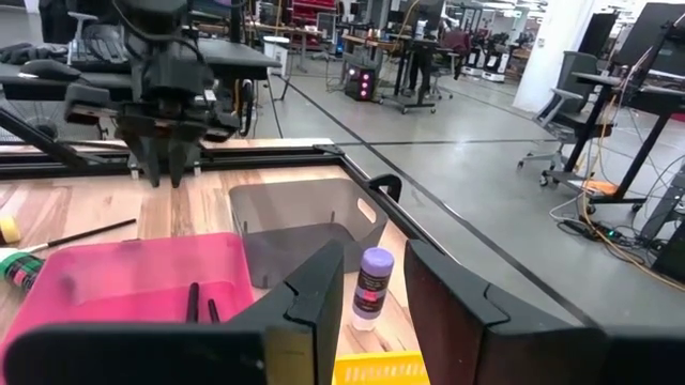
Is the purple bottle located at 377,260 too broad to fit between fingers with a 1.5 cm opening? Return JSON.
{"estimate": true}
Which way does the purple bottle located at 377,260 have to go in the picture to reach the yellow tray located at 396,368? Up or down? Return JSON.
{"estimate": "down"}
